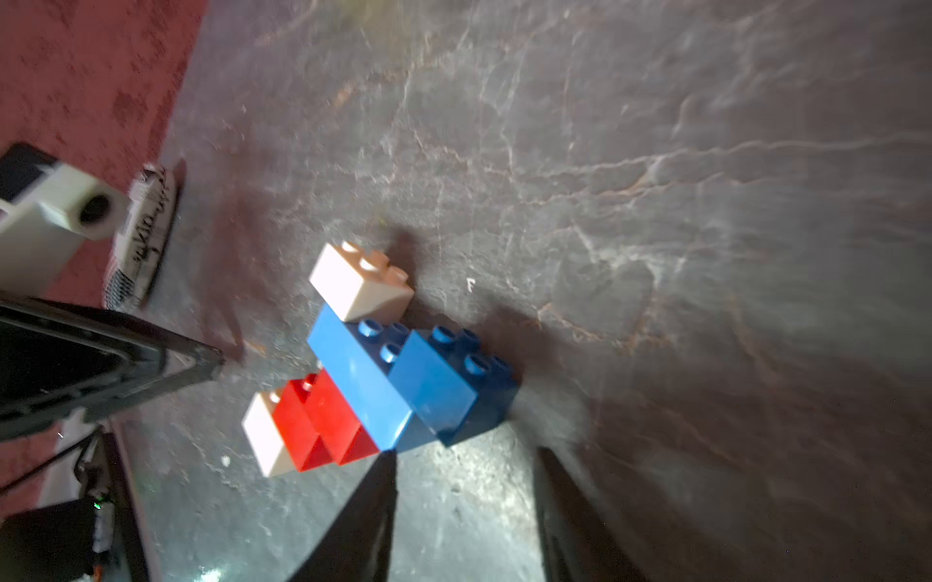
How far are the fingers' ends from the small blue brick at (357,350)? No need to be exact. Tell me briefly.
The small blue brick at (357,350) is 2 in away.
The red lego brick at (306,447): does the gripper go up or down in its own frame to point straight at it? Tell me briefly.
It's down.
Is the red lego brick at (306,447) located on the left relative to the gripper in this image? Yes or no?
yes
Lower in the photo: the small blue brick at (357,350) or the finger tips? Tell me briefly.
The finger tips are lower in the photo.
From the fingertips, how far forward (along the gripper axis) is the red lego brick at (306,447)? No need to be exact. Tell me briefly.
Approx. 1 in.
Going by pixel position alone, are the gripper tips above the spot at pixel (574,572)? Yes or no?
Yes.
